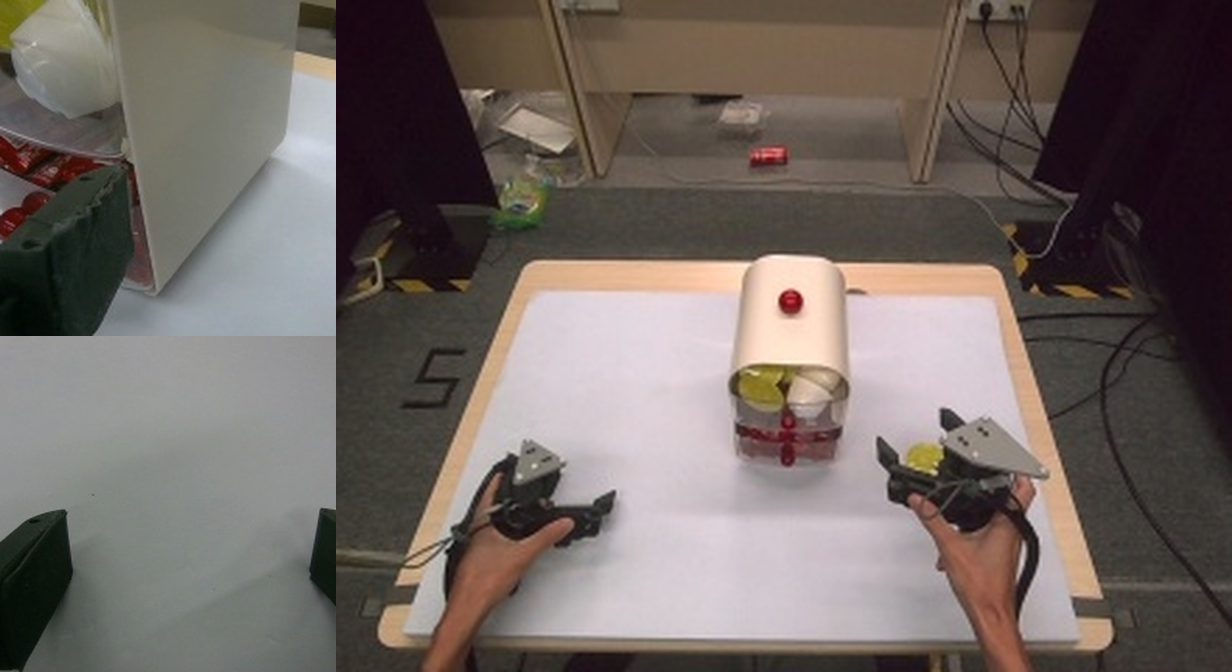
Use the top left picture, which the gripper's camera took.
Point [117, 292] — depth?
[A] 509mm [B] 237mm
B
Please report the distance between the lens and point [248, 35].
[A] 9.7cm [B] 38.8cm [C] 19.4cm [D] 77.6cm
C
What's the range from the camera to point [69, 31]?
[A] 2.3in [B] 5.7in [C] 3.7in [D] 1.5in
B
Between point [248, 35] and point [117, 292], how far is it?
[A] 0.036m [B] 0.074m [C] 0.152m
C
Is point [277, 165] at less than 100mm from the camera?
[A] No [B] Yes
A
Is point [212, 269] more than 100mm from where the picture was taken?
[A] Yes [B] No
A
